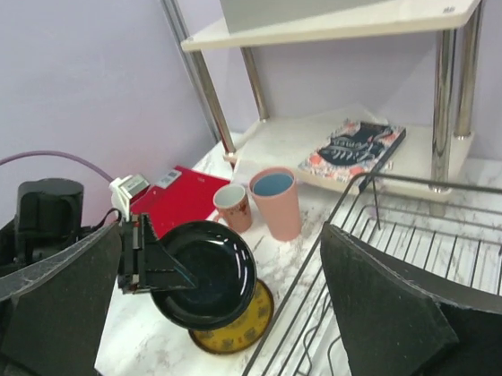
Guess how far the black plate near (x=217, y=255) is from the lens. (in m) About 0.535m
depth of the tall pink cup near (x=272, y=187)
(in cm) About 65.5cm
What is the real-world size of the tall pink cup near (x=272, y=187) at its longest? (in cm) About 14.0cm
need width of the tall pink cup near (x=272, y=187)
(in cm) About 7.3cm
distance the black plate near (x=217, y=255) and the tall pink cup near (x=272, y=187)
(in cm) About 18.7cm
